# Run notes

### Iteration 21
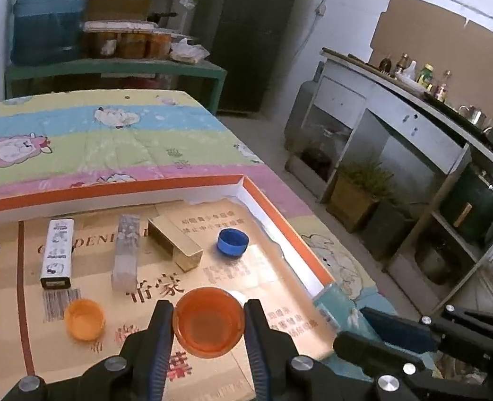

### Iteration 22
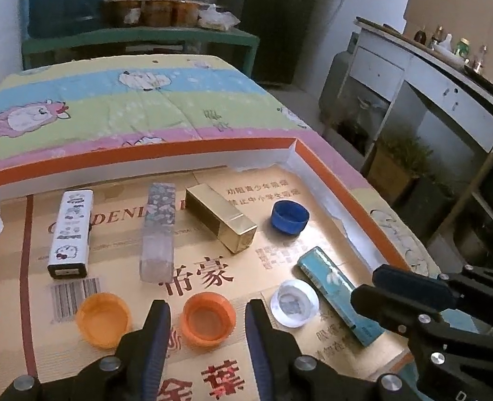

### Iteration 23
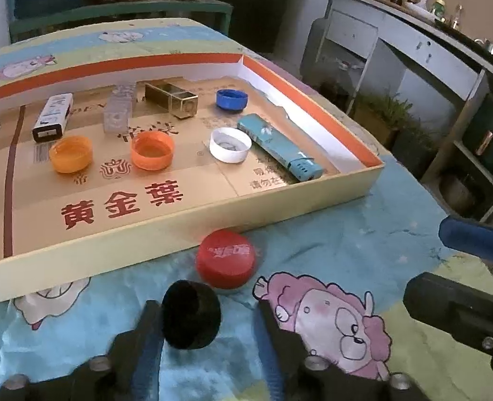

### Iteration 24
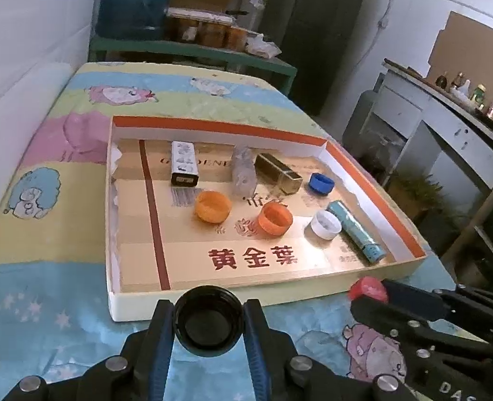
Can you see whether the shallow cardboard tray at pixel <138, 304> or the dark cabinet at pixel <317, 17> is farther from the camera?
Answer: dark cabinet
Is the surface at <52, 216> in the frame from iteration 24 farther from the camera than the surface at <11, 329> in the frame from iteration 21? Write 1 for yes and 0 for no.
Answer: 1
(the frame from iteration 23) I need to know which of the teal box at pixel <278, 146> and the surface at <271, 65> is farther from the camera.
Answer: surface at <271, 65>
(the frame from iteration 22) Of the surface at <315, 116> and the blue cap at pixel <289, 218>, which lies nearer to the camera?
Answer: blue cap at pixel <289, 218>
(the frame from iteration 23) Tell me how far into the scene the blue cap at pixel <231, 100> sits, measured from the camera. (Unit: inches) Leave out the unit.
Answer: 10.1
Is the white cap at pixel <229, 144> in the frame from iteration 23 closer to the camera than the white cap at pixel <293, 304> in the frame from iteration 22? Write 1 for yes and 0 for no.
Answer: 0
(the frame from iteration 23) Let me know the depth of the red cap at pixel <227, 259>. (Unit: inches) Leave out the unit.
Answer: 5.5
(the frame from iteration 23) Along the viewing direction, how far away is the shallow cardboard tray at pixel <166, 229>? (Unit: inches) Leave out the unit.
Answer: 5.2
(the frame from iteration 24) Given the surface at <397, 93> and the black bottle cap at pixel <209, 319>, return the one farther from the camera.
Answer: surface at <397, 93>
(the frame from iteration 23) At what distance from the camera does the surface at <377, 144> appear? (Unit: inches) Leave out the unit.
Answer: 12.3
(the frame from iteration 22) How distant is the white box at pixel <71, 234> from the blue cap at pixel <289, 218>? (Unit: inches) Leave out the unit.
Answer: 6.5
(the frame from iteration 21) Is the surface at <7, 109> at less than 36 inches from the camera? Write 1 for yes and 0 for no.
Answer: 1
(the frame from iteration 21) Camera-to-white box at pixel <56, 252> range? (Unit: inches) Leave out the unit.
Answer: 7.8
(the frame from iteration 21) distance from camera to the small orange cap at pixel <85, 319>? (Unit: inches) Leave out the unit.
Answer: 6.6
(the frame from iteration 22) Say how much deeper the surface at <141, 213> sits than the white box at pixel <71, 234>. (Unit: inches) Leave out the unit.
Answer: 1.8
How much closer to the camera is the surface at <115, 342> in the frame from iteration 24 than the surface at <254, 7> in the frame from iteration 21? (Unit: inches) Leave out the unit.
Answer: 65.5
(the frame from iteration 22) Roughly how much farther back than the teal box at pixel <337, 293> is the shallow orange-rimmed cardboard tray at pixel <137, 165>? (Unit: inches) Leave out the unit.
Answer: 1.8
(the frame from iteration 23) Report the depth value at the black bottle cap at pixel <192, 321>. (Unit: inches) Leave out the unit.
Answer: 4.5
